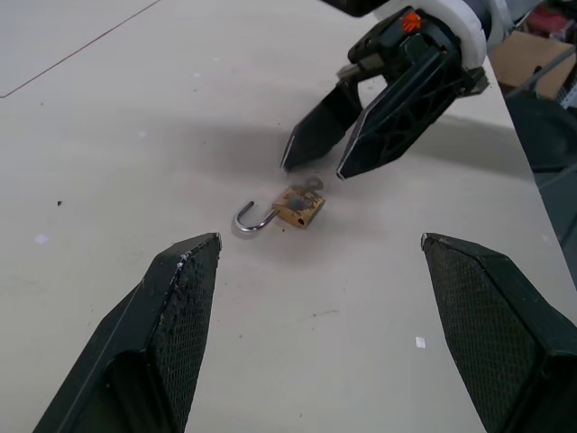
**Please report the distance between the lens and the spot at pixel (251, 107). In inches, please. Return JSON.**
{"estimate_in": 10.7}

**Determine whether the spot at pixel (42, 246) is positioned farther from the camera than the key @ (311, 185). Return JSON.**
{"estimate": false}

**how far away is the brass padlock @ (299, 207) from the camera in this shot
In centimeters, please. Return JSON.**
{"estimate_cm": 20.5}

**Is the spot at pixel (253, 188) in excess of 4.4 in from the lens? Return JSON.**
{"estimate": true}

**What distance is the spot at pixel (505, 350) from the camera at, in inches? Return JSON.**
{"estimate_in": 2.6}

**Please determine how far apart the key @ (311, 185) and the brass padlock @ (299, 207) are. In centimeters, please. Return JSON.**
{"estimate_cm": 2.6}

